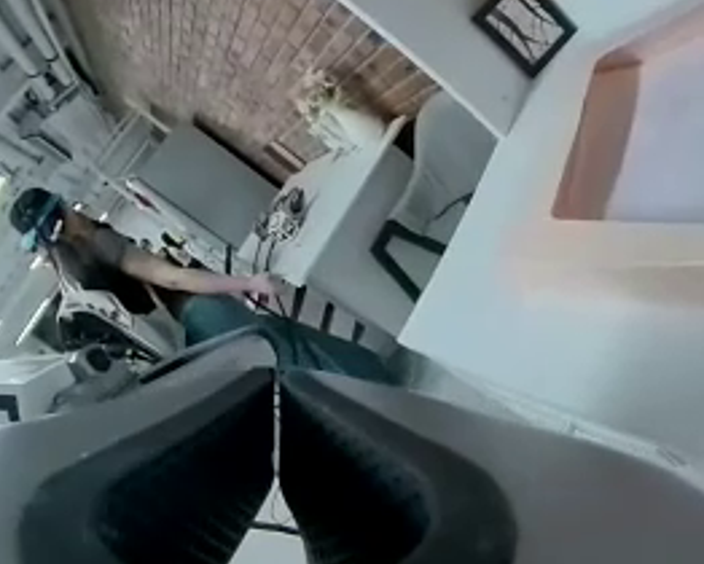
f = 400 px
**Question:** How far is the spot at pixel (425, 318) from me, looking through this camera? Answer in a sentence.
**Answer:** The estimated depth of the spot at pixel (425, 318) from the camera is 56.8cm.

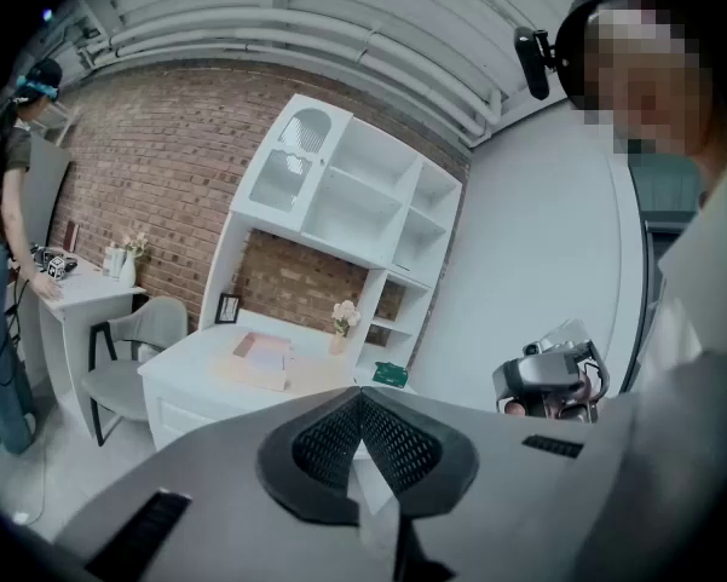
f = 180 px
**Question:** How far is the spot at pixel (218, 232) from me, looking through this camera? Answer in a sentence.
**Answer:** The estimated depth of the spot at pixel (218, 232) from the camera is 84.1cm.

